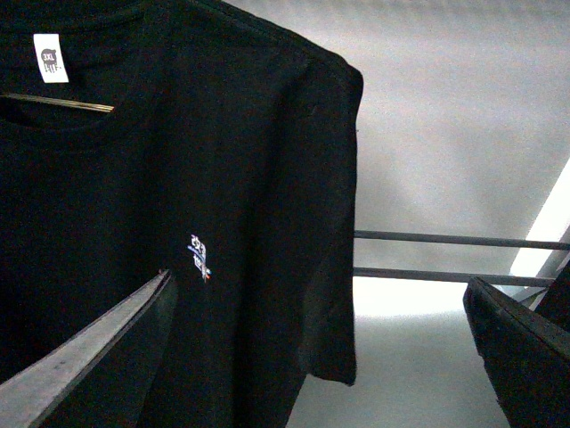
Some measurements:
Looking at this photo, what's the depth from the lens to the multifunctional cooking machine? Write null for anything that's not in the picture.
null
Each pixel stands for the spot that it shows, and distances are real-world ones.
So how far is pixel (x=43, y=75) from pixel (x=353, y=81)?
approximately 197 millimetres
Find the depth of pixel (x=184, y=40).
approximately 216 millimetres
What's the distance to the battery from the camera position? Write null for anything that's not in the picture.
null
